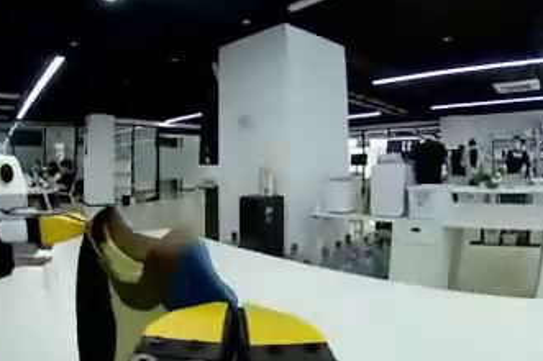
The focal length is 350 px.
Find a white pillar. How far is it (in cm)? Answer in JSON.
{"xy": [282, 74], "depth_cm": 314.6}
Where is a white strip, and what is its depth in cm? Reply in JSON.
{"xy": [504, 99], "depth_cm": 478.4}
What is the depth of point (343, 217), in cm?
259.1
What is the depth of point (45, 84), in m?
4.939
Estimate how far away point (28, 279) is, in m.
0.980
